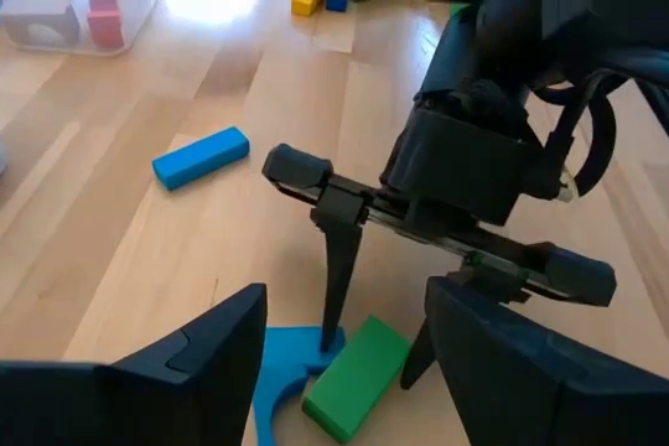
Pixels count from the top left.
[INFO] which nearer the blue block at (x=207, y=155) vs the green block at (x=347, y=390): green block
[INFO] the blue block at (x=207, y=155) actual length (centimetres): 8
[INFO] the blue block at (x=207, y=155)_width (centimetres): 3
